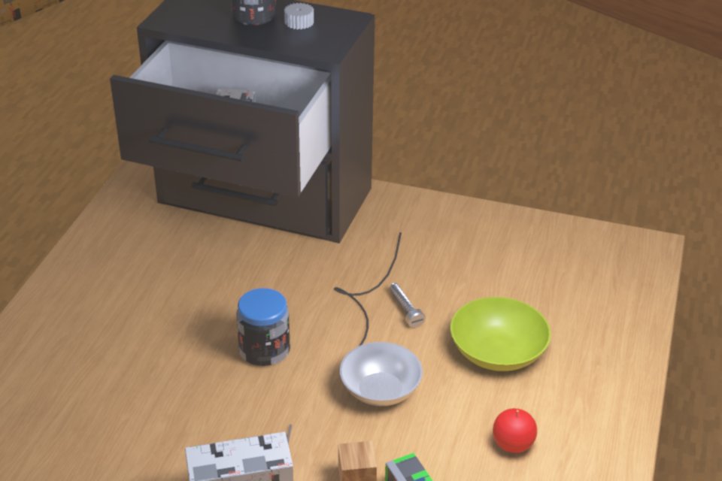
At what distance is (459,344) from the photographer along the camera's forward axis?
1.802 meters

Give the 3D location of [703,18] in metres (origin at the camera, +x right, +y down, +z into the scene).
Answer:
(1.120, -0.727, 3.873)

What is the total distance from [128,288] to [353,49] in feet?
1.742

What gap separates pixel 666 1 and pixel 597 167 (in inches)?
34.07

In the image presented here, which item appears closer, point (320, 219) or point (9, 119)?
point (320, 219)

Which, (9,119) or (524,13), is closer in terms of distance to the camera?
(9,119)

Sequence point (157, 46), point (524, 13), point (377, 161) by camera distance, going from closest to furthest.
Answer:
1. point (157, 46)
2. point (377, 161)
3. point (524, 13)

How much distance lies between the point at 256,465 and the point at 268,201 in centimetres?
54.7

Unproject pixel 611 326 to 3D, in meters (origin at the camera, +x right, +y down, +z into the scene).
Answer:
(0.395, 0.136, 1.871)

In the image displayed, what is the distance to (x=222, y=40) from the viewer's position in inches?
73.43

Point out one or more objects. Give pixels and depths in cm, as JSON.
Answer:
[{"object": "bolt", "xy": [411, 313], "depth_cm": 184.8}, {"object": "jar", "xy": [263, 327], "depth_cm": 174.1}]

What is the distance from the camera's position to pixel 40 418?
5.590ft

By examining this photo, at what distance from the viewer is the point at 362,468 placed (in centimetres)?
157.8

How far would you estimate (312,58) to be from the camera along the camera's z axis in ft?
5.990

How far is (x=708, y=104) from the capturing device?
3.679m

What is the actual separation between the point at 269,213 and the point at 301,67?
0.893 ft

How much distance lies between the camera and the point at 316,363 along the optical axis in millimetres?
1799

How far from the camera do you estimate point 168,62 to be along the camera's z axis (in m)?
1.963
